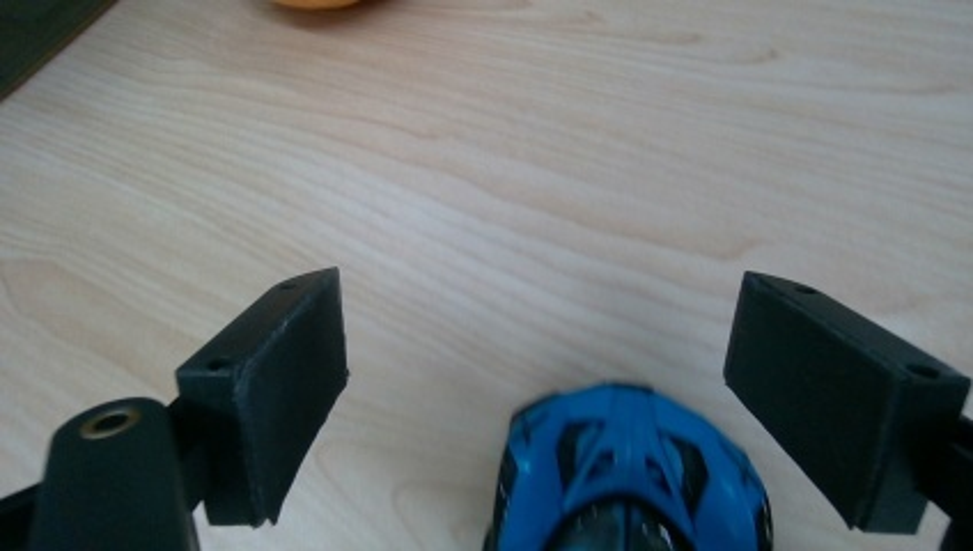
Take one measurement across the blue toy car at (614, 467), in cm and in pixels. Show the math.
Actual span ≈ 6.4 cm
Opposite edges: (501, 467), (751, 467)
Span in pixels = 751 − 501 = 250 px
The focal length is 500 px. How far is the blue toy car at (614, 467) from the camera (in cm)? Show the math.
Depth = focal length × actual span ÷ span in pixels = 500 × 6.4 ÷ 250 = 12.8 cm
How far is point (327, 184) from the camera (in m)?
0.211
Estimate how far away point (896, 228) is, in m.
0.173
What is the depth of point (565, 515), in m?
0.122
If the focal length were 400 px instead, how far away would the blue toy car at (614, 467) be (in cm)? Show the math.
Depth = focal length × actual span ÷ span in pixels = 400 × 6.4 ÷ 250 = 10.2 cm
